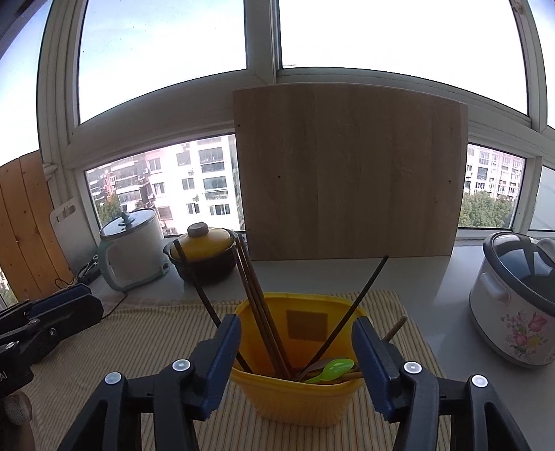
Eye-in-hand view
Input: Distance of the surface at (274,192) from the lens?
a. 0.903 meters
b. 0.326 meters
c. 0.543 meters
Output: c
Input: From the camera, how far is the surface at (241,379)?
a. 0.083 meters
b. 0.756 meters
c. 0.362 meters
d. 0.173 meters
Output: d
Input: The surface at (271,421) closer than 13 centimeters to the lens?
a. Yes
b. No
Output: b
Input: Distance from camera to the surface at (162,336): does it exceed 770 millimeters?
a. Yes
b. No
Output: b
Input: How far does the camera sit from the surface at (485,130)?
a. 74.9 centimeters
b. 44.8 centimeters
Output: b
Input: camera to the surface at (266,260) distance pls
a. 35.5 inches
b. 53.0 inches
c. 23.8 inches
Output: c
